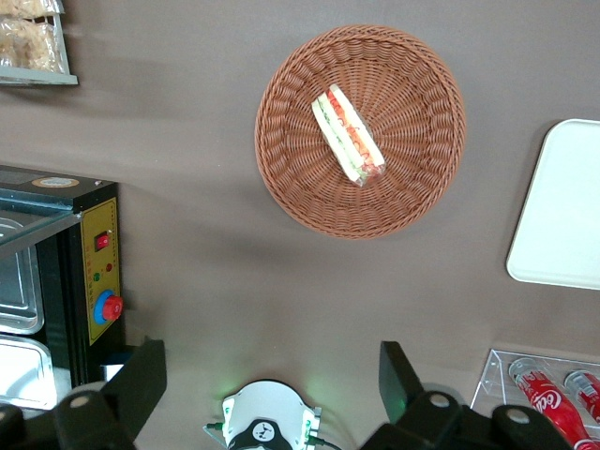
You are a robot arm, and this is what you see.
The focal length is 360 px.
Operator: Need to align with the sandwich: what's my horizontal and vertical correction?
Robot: 2.9 inches to the right, 4.8 inches up
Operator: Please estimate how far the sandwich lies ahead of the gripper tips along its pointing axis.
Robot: 13.1 inches
